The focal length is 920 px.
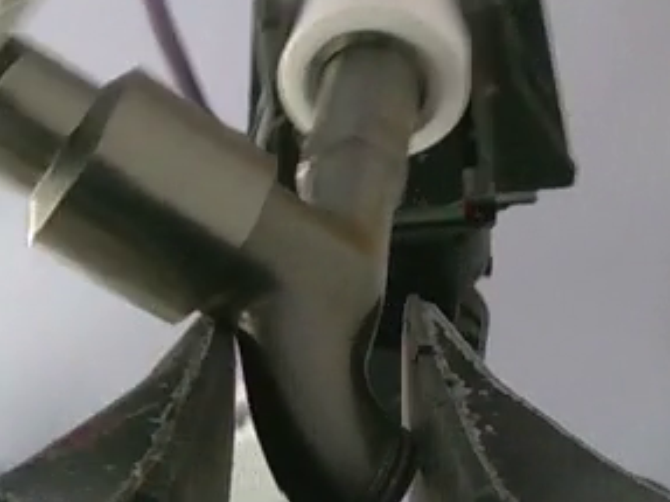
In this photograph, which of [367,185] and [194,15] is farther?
[194,15]

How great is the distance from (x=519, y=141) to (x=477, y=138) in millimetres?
11

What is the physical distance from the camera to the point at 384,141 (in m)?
0.161

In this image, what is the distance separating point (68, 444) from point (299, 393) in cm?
4.8

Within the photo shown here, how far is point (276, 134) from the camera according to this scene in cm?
21.8

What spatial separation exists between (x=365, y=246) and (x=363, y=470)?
0.128ft

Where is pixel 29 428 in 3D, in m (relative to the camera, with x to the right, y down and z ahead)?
(-0.282, 0.163, 0.856)

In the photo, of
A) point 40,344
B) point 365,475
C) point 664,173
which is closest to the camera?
point 365,475

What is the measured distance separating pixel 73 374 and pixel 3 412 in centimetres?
8.3

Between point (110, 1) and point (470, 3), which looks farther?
point (110, 1)

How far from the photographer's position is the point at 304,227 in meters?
0.147

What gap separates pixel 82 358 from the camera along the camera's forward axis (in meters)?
0.830

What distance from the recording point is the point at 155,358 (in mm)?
816

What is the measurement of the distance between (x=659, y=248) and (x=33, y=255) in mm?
533

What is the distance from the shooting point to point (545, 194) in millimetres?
728

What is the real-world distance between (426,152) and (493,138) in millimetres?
30

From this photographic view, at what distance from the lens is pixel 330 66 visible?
6.89 inches

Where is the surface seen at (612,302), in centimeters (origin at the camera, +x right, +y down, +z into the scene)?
(22.4, 4.1, 73.7)

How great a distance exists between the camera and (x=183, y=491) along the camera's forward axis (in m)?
0.079

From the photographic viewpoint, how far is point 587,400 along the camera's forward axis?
29.88 inches

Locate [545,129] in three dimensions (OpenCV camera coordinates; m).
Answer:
(0.051, -0.030, 0.220)

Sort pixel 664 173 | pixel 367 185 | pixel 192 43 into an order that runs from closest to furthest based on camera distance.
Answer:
1. pixel 367 185
2. pixel 664 173
3. pixel 192 43

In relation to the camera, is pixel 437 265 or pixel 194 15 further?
pixel 194 15
